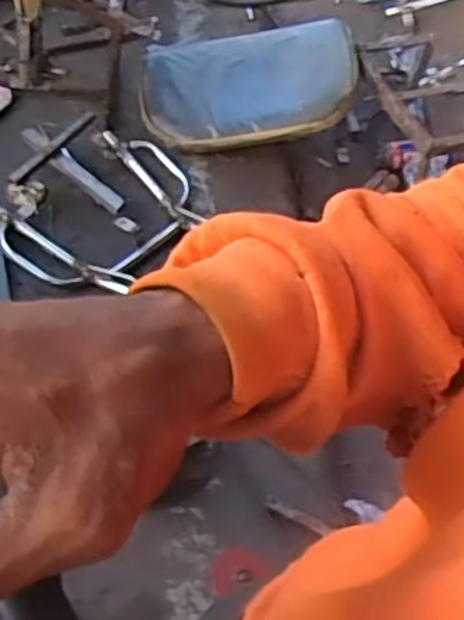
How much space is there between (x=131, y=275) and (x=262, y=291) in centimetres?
132.4

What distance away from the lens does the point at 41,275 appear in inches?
61.01

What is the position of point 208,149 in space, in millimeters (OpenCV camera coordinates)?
(-55, -359, 1831)

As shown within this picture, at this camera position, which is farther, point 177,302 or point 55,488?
point 177,302

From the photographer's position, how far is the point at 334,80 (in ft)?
5.90

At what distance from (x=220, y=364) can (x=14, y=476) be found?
69mm

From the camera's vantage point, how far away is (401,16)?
2.35 metres

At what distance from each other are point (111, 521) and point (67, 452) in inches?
0.82

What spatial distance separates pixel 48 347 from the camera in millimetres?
225

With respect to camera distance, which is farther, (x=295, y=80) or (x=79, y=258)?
(x=295, y=80)

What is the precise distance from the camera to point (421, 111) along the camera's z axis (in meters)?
2.17

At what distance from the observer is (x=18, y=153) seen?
1766mm

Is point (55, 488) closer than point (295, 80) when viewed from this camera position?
Yes

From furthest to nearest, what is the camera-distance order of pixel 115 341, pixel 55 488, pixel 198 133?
pixel 198 133 > pixel 115 341 > pixel 55 488

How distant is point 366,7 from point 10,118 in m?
1.12

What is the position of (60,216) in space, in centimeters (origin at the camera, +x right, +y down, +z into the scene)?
(-34.8, -19.0, 164.1)

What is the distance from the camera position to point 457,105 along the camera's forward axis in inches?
84.51

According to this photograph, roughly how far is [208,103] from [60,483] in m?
1.71

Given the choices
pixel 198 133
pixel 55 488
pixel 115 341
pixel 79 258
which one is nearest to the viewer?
pixel 55 488

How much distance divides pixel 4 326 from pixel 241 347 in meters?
0.07

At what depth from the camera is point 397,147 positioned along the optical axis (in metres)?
2.04

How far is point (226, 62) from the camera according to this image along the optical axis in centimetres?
188.2

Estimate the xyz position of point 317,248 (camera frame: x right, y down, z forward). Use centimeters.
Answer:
(2.7, -2.0, 27.3)
